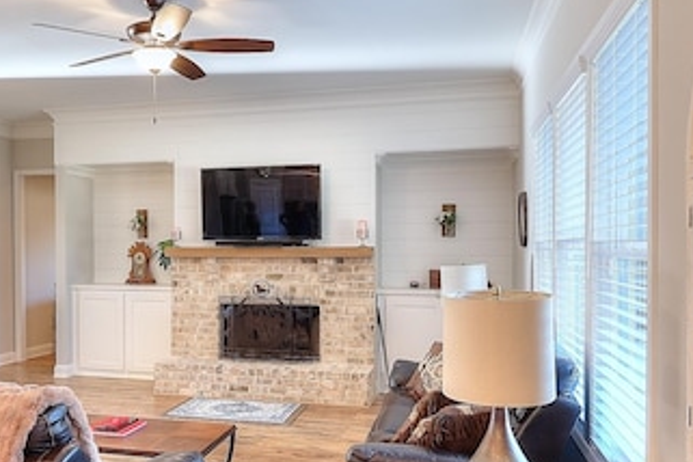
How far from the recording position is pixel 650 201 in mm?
2038

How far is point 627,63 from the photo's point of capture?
2500 mm

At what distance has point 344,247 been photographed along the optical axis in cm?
604

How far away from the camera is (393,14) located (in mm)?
4159

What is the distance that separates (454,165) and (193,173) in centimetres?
260

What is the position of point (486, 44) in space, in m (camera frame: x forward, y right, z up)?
(4.88, 0.98, 1.33)

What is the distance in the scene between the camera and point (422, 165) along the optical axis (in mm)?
6642

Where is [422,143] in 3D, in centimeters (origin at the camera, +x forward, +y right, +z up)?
(613, 66, 79)

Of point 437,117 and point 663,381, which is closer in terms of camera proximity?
point 663,381

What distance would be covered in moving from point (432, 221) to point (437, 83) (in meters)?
1.37

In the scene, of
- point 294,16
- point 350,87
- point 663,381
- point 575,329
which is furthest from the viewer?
point 350,87

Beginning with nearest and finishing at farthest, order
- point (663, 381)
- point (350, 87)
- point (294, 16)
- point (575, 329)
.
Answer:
point (663, 381)
point (575, 329)
point (294, 16)
point (350, 87)

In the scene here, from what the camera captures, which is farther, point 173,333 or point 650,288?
point 173,333

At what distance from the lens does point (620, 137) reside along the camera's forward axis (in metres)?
2.55

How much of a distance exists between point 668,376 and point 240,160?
500 centimetres

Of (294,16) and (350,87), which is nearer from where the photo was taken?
(294,16)

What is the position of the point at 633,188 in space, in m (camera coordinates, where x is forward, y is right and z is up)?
(2.38, 0.97, 0.14)

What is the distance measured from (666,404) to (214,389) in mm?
4788

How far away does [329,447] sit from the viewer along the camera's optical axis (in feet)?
15.0

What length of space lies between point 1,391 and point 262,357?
4.51 metres

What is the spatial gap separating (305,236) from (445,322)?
4.13 metres

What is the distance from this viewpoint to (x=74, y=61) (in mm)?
4902

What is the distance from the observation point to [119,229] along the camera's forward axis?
7272mm
